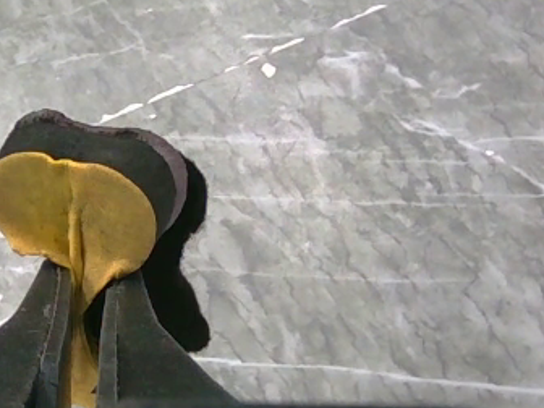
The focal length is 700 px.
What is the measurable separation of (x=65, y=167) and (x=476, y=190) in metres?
0.241

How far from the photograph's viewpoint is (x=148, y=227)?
0.120 metres

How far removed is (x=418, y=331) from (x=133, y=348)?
238mm

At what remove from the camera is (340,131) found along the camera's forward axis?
1.110ft

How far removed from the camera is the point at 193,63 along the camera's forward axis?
13.94 inches

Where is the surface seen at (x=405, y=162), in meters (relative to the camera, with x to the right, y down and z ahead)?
(0.057, -0.019, 0.332)

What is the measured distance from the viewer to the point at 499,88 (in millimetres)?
335

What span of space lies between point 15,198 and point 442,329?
23.3 centimetres

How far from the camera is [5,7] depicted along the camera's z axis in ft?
1.229

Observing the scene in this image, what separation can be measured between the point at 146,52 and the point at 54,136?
0.247 metres

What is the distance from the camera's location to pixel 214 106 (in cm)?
34.8

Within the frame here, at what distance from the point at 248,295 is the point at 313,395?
2.01 inches

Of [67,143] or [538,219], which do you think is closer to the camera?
[67,143]

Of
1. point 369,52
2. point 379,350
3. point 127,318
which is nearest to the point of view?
point 127,318

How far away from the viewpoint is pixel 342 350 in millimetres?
317

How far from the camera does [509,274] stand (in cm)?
31.7

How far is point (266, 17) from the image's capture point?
0.355 metres

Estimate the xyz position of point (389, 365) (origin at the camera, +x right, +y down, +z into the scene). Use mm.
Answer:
(47, 68, 314)

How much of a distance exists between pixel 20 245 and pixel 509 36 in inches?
10.87

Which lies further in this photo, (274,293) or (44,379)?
(274,293)

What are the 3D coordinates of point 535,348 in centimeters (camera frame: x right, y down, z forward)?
(10.2, 5.8, 31.0)

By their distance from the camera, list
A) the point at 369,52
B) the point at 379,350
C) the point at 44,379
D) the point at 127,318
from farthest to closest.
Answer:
1. the point at 369,52
2. the point at 379,350
3. the point at 127,318
4. the point at 44,379

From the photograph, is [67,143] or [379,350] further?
[379,350]
